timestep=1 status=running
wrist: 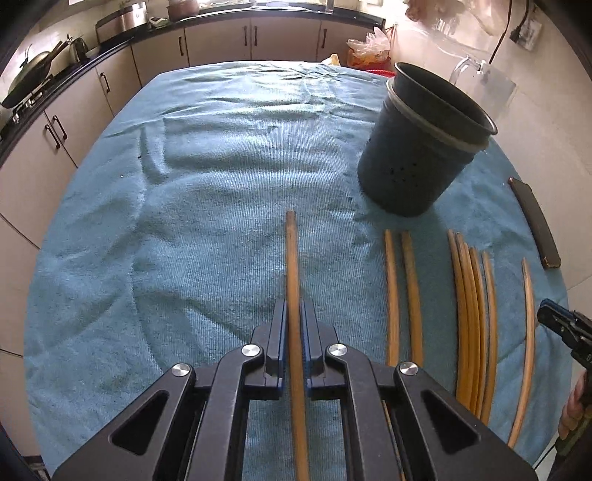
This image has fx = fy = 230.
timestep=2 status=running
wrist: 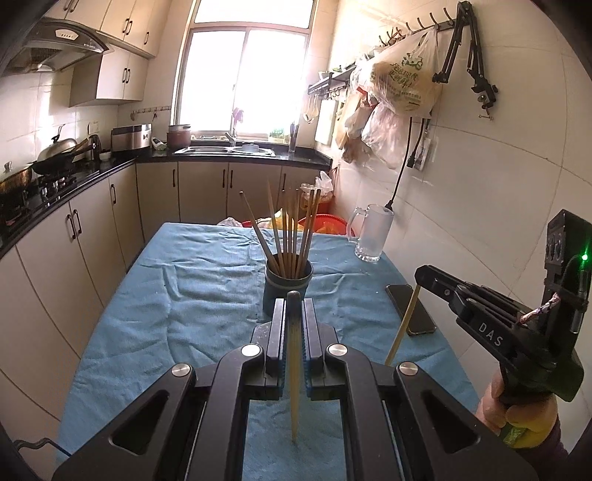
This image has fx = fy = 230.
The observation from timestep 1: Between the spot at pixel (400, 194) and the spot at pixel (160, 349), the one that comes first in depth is the spot at pixel (160, 349).
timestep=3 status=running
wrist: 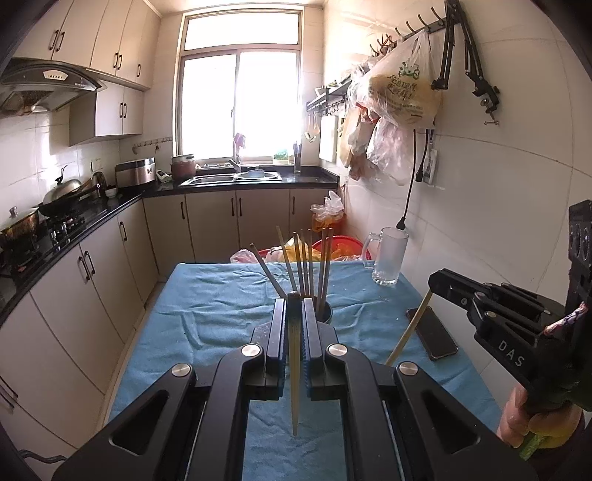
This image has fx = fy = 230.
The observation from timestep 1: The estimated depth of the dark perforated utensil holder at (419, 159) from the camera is 122 mm.
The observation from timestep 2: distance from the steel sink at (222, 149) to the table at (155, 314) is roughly 1482 mm
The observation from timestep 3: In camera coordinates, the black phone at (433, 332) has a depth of 429 mm.
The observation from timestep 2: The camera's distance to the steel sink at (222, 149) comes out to 1536 mm.
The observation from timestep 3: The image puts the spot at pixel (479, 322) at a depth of 99 mm.
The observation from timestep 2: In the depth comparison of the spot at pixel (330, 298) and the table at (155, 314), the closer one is the table at (155, 314).
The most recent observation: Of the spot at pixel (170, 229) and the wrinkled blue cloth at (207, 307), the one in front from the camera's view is the wrinkled blue cloth at (207, 307).
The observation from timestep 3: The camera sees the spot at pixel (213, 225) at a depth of 1575 mm.
